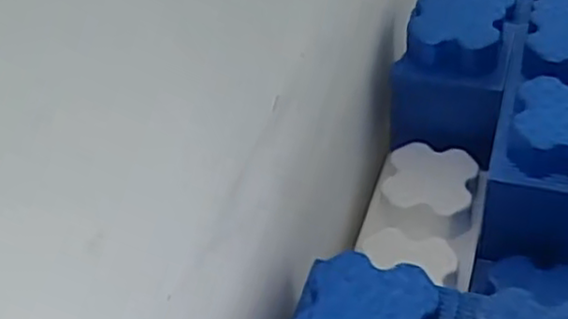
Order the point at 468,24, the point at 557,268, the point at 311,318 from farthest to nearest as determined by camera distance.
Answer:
the point at 468,24 > the point at 557,268 > the point at 311,318

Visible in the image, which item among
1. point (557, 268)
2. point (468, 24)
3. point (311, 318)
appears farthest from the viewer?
point (468, 24)

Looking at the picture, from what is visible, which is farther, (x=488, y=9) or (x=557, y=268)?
(x=488, y=9)

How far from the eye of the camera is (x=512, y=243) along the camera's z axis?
0.840m

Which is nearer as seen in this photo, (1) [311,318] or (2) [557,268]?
(1) [311,318]

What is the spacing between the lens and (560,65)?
82.8cm

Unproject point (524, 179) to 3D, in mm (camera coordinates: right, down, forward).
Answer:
(269, 23, 771)

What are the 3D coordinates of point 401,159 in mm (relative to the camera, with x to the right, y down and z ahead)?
(163, 0, 965)

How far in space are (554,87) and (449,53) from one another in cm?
14.2

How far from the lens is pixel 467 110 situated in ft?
2.999

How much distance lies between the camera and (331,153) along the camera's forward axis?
2.546ft

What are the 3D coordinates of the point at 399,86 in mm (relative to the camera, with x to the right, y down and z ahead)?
(154, -97, 929)

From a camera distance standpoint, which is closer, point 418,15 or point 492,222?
point 492,222

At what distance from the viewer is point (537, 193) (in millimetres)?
765

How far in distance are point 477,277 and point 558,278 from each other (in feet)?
0.330

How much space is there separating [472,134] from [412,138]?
84 mm

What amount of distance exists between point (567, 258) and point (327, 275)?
0.347 metres

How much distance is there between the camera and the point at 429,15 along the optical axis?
898 millimetres

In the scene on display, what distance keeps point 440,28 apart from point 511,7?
0.361 meters

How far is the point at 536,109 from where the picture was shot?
778 mm

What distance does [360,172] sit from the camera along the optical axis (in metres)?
0.824

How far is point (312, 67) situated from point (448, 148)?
33.4cm

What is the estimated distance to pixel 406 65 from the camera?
2.984 ft
